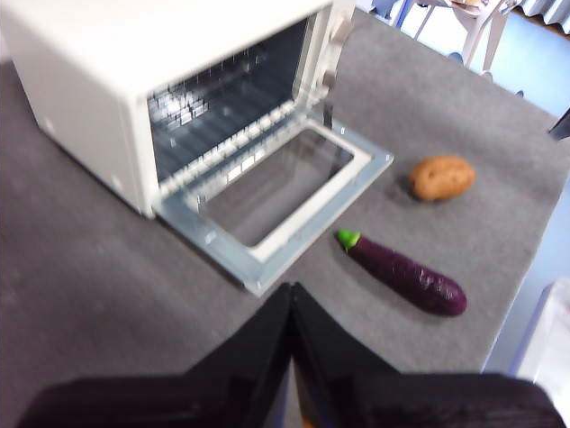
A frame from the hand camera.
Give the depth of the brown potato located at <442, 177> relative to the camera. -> 56 cm.
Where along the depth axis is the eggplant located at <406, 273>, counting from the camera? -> 48 cm.
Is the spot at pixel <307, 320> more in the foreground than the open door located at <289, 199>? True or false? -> True.
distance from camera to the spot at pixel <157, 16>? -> 40 cm.
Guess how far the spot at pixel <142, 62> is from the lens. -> 35 cm.
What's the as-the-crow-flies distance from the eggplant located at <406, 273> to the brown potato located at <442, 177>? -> 16 cm.
